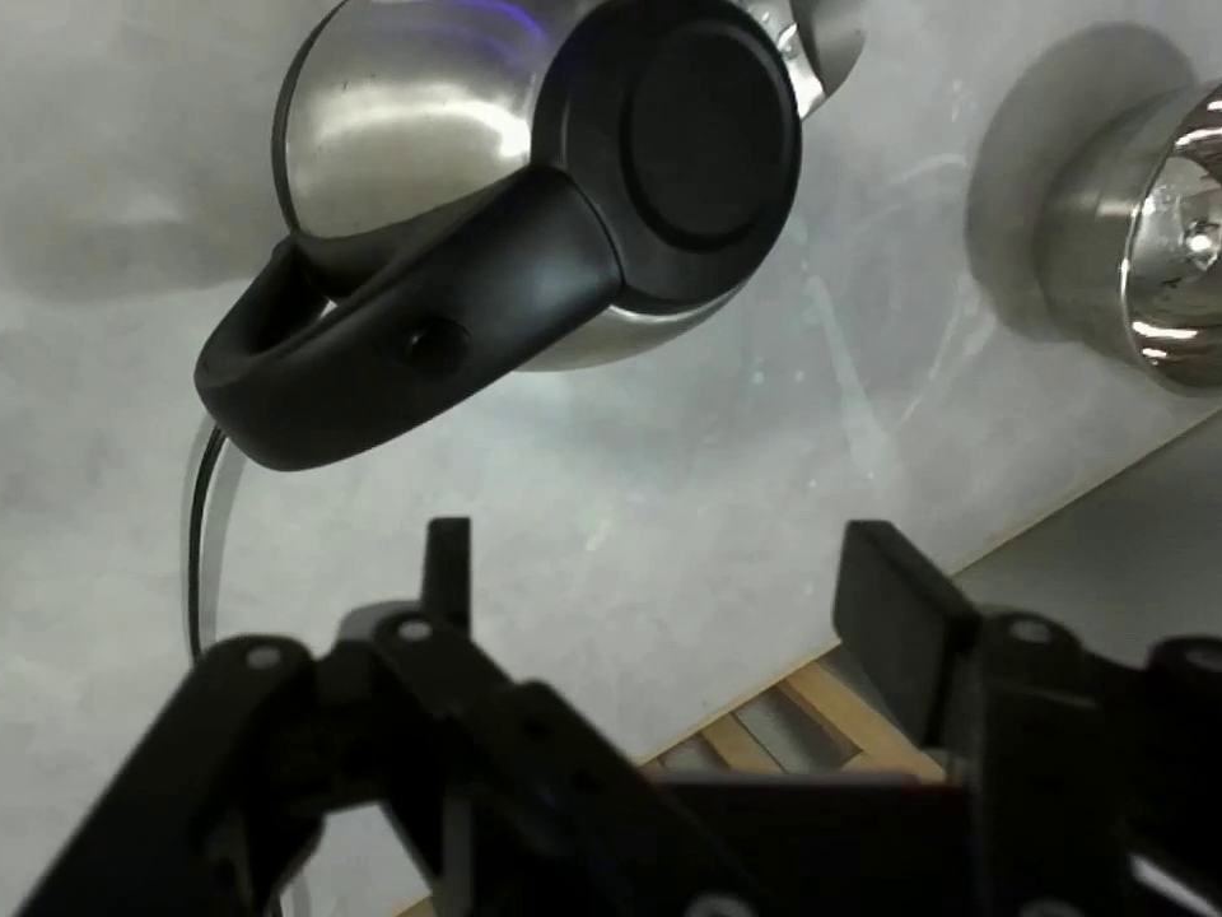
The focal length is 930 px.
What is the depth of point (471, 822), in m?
0.10
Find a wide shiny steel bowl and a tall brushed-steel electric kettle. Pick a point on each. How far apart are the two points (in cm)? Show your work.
Wide shiny steel bowl: at (1092, 229), depth ≈ 52.4 cm
Tall brushed-steel electric kettle: at (405, 142), depth ≈ 27.9 cm
Difference in the image plane ≈ 36.3 cm
Depth difference = 52.4 - 27.9 = 24.5 cm
Distance = √(difference in the image plane² + depth difference²) = √(36.3² + 24.5²) = 43.8 cm
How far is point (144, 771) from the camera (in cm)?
9.4
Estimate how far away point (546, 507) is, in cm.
53.0
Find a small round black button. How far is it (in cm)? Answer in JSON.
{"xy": [433, 344], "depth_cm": 23.6}
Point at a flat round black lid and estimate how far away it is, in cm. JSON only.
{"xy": [672, 153], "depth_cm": 24.8}
